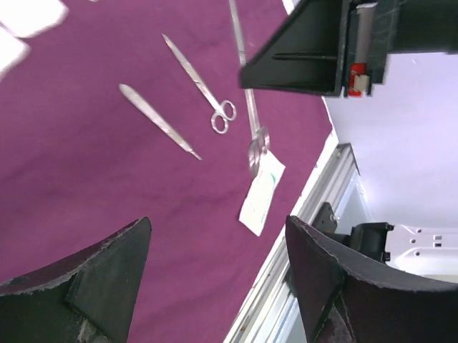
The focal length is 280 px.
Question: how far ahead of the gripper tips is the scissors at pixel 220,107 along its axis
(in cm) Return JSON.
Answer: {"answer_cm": 23.0}

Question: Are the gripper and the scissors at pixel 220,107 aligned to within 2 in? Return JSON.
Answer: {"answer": false}

